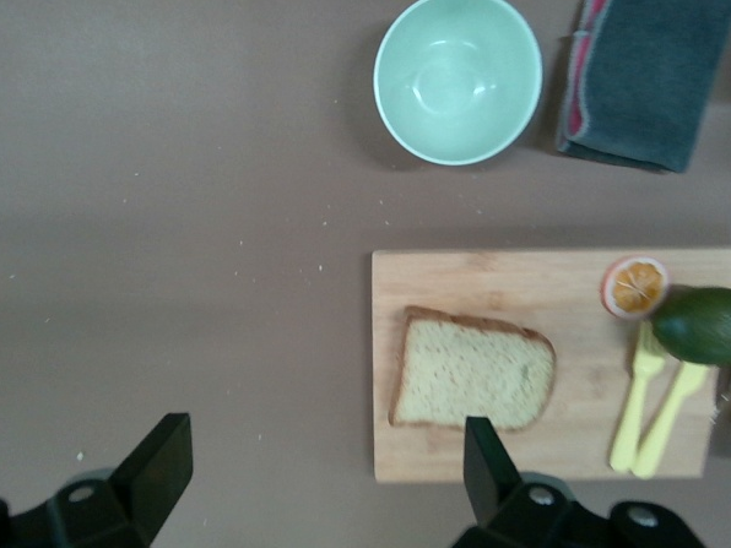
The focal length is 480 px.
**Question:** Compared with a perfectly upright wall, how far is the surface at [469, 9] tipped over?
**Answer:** 35 degrees

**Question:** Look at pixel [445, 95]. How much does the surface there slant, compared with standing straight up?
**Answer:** 85 degrees

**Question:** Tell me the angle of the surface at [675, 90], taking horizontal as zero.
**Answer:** 7 degrees

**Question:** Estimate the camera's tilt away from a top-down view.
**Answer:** 17 degrees

